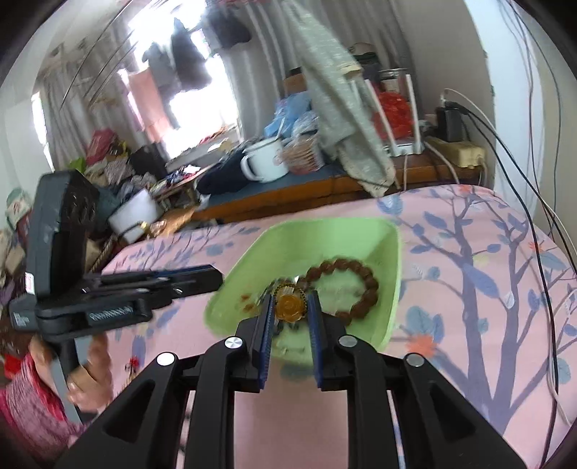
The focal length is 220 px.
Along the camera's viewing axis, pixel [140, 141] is 68.7 in out.
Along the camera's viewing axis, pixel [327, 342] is 3.1 in out.
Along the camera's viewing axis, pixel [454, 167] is 11.8 in out.
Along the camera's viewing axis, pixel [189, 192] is 65.3 in out.
